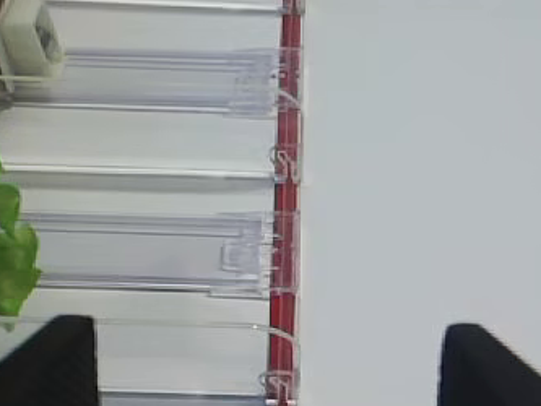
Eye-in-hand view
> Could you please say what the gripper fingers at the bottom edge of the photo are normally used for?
Grasping and holding objects
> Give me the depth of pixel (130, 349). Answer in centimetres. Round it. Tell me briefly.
31 centimeters from the camera.
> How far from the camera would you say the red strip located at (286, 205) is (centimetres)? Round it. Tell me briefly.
35 centimeters.
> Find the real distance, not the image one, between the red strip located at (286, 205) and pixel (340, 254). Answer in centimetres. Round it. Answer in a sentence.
I'd say 3 centimeters.
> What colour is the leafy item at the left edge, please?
Bright green
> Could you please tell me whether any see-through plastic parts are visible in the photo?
Yes, there are.
